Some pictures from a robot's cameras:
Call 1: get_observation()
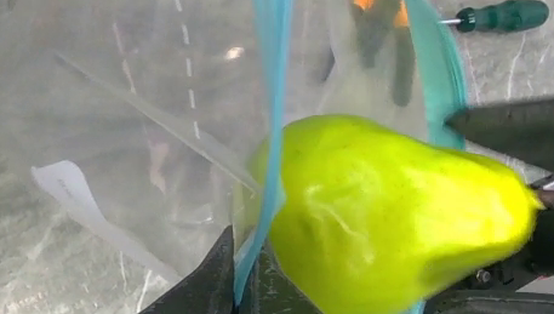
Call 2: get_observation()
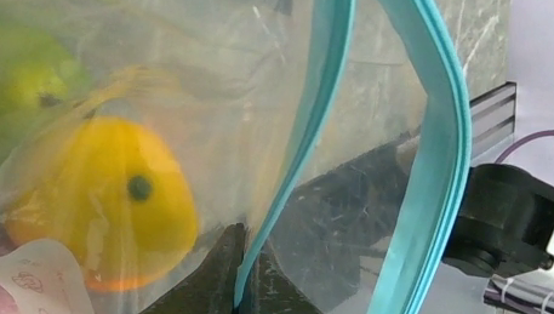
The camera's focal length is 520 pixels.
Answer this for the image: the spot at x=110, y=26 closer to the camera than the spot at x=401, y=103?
yes

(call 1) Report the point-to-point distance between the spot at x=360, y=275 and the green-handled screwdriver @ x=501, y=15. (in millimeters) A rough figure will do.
approximately 369 millimetres

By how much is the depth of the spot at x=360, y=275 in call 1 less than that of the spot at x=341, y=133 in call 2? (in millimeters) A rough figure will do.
298 millimetres

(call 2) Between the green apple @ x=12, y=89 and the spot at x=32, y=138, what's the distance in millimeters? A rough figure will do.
approximately 25 millimetres

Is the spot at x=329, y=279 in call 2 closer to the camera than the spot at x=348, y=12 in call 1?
no

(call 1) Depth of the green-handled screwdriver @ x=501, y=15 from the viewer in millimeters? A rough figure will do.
approximately 441 millimetres

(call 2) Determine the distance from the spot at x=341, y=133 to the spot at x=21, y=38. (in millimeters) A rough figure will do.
approximately 264 millimetres

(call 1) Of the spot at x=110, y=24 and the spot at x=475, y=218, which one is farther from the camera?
the spot at x=110, y=24

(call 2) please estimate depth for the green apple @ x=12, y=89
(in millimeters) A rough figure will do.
approximately 251 millimetres

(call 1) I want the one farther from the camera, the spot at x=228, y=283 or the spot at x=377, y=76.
the spot at x=377, y=76

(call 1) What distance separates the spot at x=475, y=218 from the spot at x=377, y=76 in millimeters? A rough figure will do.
approximately 225 millimetres

